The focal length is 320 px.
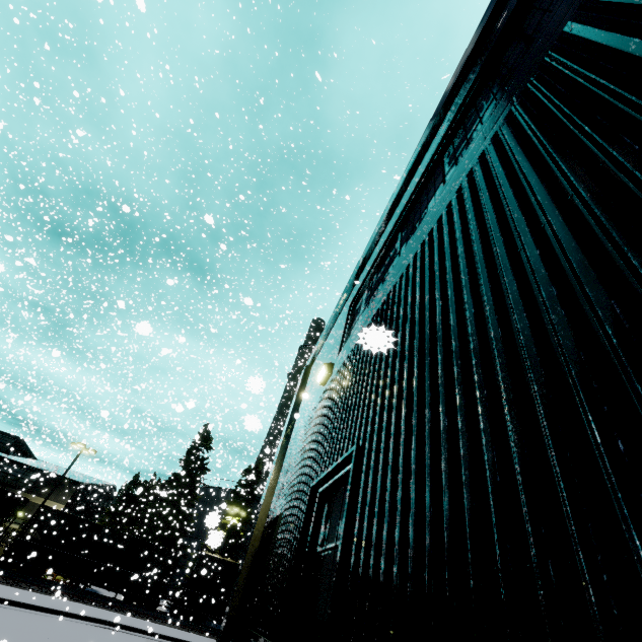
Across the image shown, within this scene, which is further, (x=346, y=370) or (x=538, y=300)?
(x=346, y=370)

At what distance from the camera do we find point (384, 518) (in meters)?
2.10

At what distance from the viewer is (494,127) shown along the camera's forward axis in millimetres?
2787

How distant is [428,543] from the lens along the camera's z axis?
62.7 inches

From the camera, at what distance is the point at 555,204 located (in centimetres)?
161

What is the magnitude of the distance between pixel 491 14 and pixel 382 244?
325cm

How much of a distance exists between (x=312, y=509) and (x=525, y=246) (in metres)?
3.73

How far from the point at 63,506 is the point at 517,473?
44866mm

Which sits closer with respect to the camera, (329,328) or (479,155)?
(479,155)

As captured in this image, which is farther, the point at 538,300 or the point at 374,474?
the point at 374,474

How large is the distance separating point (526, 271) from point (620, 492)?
1.06 meters

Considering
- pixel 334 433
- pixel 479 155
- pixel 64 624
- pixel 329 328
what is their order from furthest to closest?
1. pixel 64 624
2. pixel 329 328
3. pixel 334 433
4. pixel 479 155

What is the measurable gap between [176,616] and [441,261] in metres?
38.3

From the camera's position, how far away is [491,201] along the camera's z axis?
231cm

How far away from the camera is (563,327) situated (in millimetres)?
1285

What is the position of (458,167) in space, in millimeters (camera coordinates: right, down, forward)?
(1418, -1569, 3317)

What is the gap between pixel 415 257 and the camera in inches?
143

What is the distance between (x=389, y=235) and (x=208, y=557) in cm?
3606

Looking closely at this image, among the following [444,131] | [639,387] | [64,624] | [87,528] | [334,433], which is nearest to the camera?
[639,387]

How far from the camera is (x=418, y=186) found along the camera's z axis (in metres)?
5.11

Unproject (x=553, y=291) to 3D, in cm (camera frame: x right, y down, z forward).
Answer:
(101, -13, 141)

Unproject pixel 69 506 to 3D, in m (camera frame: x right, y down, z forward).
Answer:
(-26.03, 19.24, 33.75)

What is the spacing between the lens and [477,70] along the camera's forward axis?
4.06 metres
